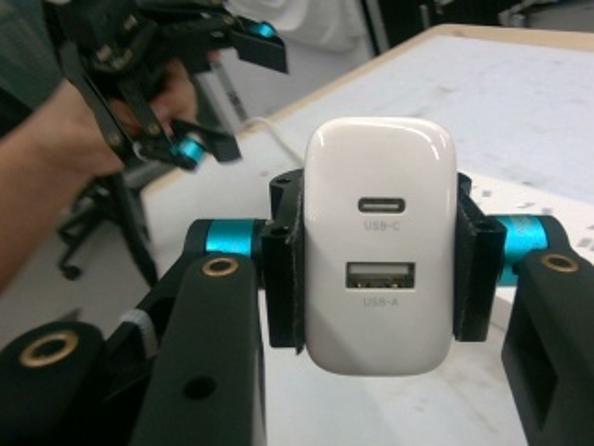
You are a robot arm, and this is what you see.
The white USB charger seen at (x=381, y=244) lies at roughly 9.0 centimetres from the camera.
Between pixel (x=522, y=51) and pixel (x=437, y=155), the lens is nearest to pixel (x=437, y=155).
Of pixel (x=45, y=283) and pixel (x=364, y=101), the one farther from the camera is pixel (x=45, y=283).
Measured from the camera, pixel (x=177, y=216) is 47.1 centimetres away.
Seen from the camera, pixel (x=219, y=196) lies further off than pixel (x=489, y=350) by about 25.8 centimetres.
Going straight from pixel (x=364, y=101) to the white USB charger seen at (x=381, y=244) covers 46.3 centimetres.
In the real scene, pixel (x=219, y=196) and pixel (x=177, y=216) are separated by 5.3 centimetres, point to point.
